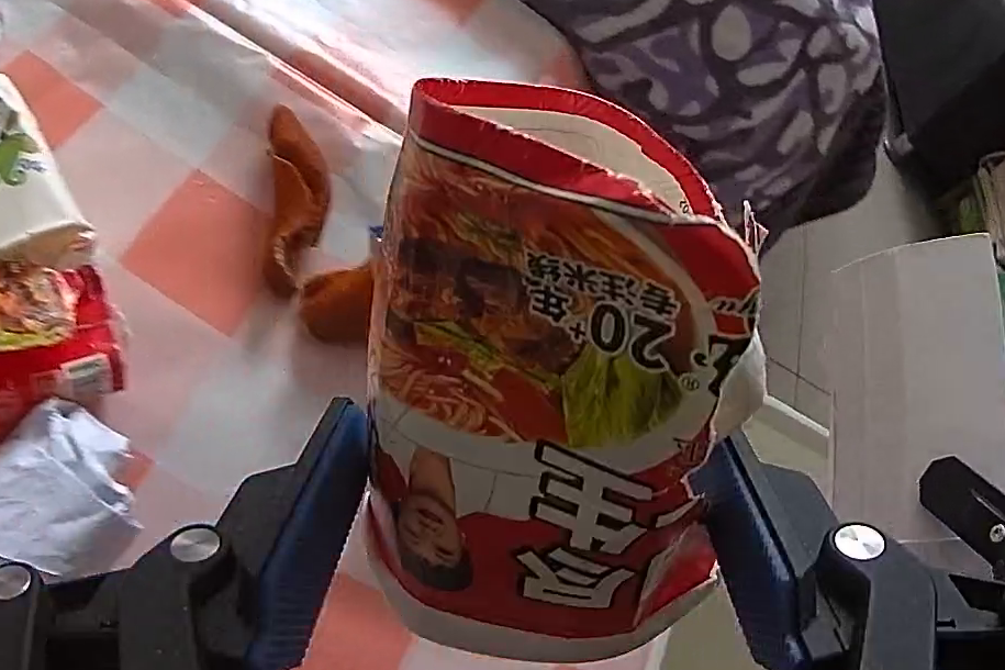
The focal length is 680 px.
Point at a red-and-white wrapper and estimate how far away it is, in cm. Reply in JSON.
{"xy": [562, 323], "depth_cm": 8.5}
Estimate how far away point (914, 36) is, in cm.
118.1
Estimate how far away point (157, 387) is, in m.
0.215
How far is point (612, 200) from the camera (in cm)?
8.3
